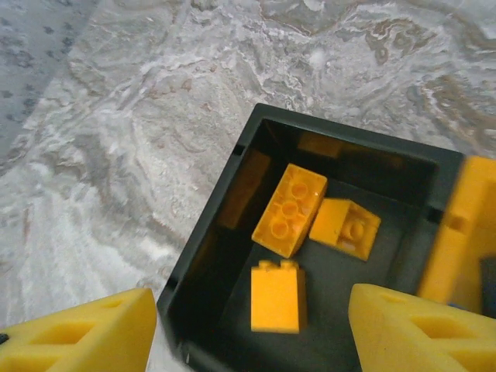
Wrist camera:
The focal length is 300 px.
Determine whether the gripper is lined up with the yellow-orange lego seen at <281, 230> to a tolerance of 4 cm.
a: No
b: Yes
Answer:
a
Determine whether the gripper is lined up with the black bin seen at <401, 180> to a tolerance of 5 cm.
a: Yes
b: No
Answer:
b
Does the TCP fall short of the black bin seen at <401, 180> after 6.6 cm along its heading?
a: Yes
b: No
Answer:
a
From the fingertips, how far forward (along the gripper axis) is the yellow-orange lego seen at <281, 230>?
a: 24.6 cm
b: 11.7 cm
c: 52.0 cm
d: 109.7 cm
Answer:
b
